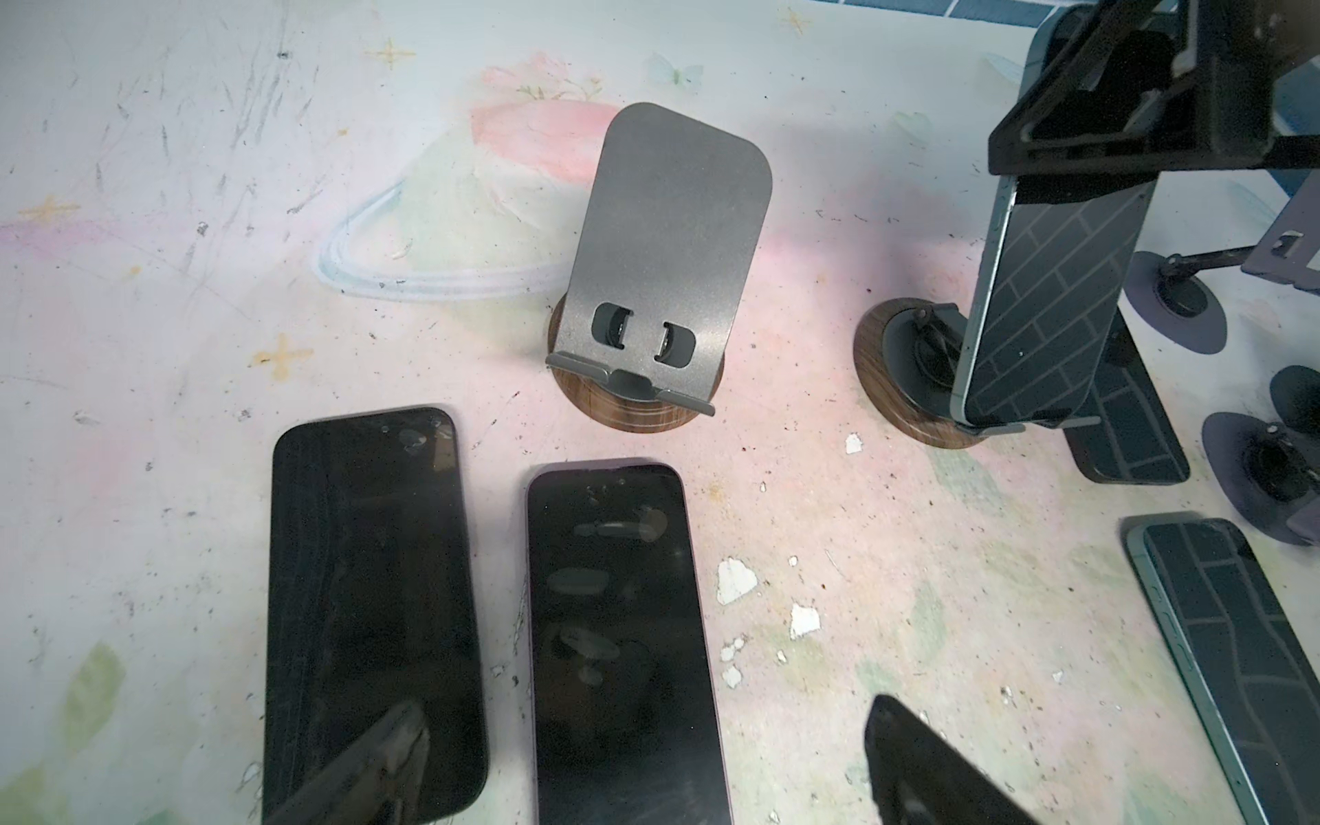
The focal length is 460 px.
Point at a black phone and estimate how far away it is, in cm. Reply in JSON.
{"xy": [630, 763], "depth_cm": 17.7}
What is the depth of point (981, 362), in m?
0.201
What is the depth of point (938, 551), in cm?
23.6
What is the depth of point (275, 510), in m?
0.186
